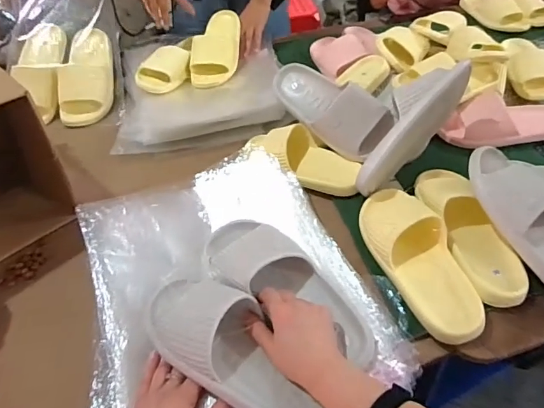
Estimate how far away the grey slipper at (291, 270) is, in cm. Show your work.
Opposite edges: (209, 240), (374, 343)
Real size across the view ≈ 26.2 cm
Apparent size = √((374 − 209)² + (343 − 240)²) = 195 px
Focal length ≈ 430 px
Distance from the camera = focal length × real size ÷ apparent size = 430 × 26.2 ÷ 195 = 57.8 cm
